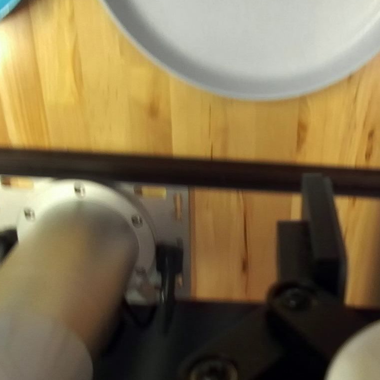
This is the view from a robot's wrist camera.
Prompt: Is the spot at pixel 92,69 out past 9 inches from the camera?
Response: Yes.

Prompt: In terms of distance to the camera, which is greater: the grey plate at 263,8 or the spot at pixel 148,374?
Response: The spot at pixel 148,374.

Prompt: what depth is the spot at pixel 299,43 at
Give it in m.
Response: 0.403 metres.

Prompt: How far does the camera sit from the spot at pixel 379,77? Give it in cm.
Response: 40.8 centimetres.

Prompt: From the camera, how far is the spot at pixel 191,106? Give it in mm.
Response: 443 millimetres.

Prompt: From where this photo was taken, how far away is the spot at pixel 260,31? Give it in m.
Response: 0.402 metres.

